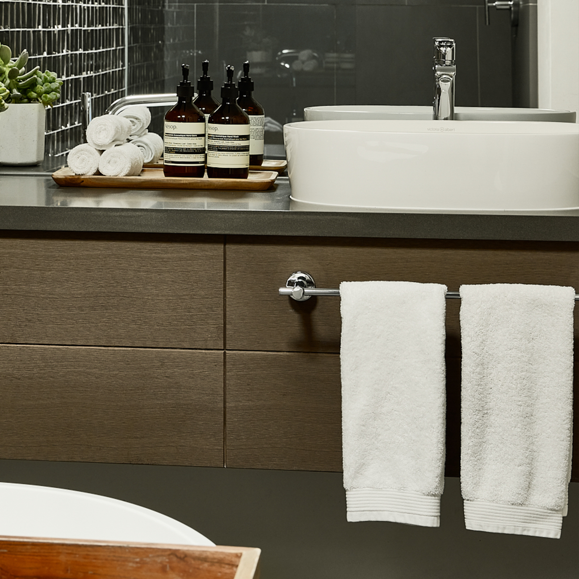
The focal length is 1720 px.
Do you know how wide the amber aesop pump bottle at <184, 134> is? 0.08 meters
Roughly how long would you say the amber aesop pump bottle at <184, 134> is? 0.21 meters
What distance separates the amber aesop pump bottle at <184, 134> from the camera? 3.18 meters
